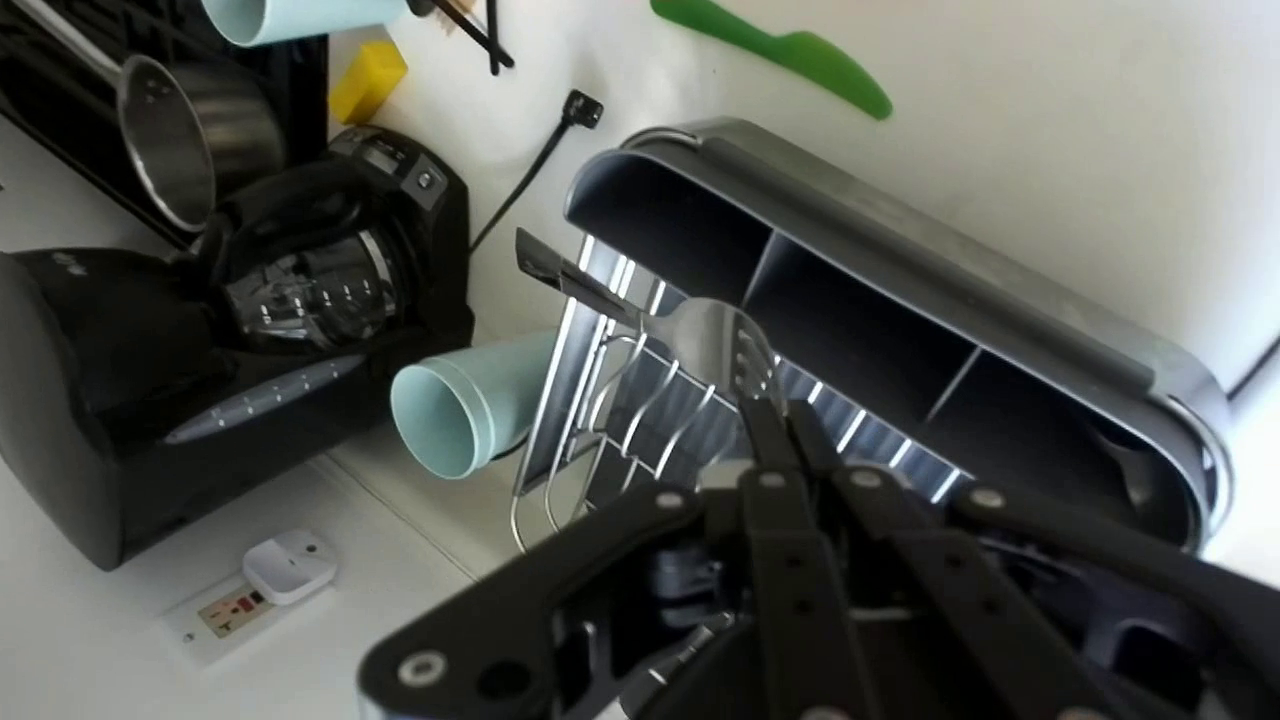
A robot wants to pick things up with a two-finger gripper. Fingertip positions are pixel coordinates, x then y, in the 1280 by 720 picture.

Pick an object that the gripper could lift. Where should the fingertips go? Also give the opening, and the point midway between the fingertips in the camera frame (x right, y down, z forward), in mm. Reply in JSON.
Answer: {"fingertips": [[596, 73], [603, 141]], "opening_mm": 45, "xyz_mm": [-32, -181, 516]}

